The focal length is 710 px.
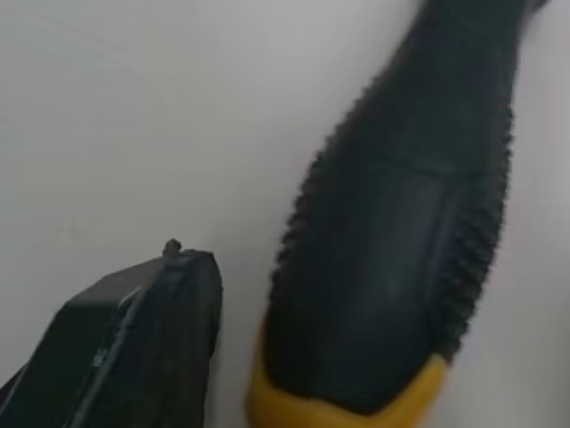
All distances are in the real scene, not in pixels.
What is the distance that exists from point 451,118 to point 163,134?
5.0cm

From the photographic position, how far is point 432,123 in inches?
3.31

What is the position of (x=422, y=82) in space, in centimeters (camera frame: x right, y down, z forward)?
(1.7, -1.7, 8.8)

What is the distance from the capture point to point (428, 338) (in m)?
0.078

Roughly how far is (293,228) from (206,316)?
1.8cm

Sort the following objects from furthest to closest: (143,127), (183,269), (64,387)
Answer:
(143,127) > (183,269) > (64,387)

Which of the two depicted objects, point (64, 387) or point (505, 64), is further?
point (505, 64)

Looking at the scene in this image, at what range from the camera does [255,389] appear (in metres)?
0.085

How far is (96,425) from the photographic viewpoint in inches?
2.48

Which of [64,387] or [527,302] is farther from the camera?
[527,302]

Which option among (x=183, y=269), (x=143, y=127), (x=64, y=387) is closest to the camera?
(x=64, y=387)

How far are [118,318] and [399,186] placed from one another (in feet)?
0.109

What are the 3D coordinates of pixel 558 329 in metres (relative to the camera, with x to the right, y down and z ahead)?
(0.037, 0.016, 0.095)

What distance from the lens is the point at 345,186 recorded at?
0.084 meters

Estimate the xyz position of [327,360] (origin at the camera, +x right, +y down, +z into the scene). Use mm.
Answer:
(5, 16, 78)

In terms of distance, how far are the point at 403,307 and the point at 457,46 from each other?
0.118ft

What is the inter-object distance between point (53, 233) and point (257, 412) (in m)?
0.046

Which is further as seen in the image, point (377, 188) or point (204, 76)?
point (204, 76)

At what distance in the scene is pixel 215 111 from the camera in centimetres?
11.6

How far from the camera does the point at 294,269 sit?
8.4cm

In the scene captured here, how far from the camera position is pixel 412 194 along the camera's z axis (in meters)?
0.080

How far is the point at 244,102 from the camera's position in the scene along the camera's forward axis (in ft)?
0.380
